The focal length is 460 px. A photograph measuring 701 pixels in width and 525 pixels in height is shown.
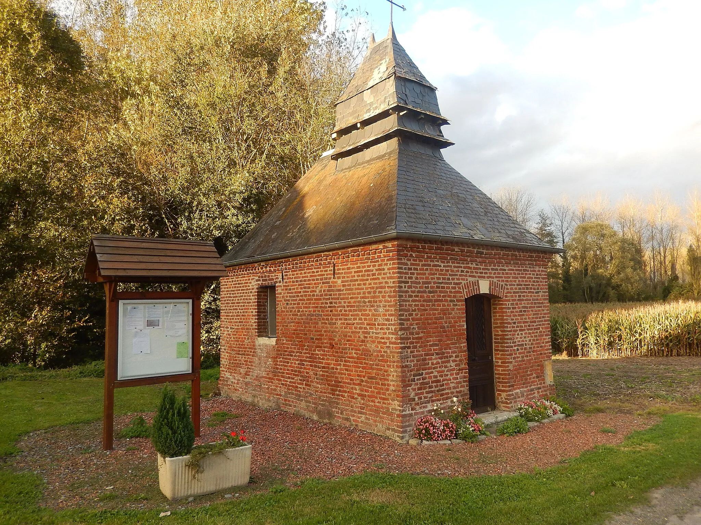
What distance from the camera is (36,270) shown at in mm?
15359

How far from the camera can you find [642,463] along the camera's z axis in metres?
5.88

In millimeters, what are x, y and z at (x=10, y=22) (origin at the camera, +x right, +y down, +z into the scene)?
(-11945, -8467, 16078)

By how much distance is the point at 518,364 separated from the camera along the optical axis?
882 cm

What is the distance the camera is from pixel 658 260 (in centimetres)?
4559

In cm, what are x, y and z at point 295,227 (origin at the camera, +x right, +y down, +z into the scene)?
(-125, -81, 1039)

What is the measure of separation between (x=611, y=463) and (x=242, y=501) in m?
4.62

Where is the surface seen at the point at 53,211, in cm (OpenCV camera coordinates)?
(-989, -169, 1523)

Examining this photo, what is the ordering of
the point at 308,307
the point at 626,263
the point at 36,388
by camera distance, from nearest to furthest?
the point at 308,307, the point at 36,388, the point at 626,263

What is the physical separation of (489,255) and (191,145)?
11.1 metres

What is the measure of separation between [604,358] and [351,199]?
1459cm

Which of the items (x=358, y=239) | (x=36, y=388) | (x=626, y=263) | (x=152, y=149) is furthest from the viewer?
(x=626, y=263)

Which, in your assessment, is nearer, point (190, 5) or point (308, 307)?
point (308, 307)

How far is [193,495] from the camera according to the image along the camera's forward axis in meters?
5.06

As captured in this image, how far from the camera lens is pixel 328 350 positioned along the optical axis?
852cm

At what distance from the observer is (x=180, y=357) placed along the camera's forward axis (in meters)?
7.39

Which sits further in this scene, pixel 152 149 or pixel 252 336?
pixel 152 149

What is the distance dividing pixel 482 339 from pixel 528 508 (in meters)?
4.46

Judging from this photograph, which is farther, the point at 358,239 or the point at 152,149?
the point at 152,149

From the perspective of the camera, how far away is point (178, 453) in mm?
5094

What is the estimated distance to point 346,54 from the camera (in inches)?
806

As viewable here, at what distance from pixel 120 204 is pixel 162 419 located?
1204 centimetres

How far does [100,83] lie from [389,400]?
1838 centimetres
